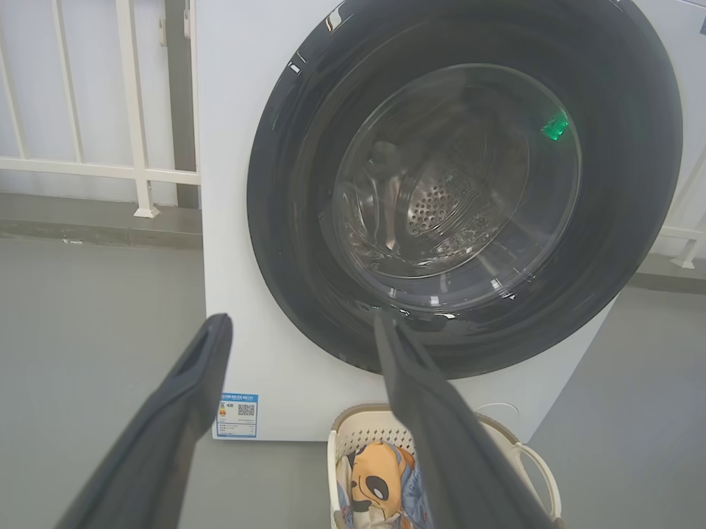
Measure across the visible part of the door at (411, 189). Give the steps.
Real size: about 46.3 cm
Opposite edges: (247, 189), (674, 189)
Size in the image = 674 - 247 = 427 px
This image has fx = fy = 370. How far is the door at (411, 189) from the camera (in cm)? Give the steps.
Depth = focal length * real size / size in the image = 370 * 46.3 / 427 = 40.1 cm
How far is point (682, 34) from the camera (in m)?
0.360
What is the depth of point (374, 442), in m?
0.557
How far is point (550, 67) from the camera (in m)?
0.356
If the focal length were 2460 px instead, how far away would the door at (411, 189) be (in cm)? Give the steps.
Depth = focal length * real size / size in the image = 2460 * 46.3 / 427 = 266.7 cm
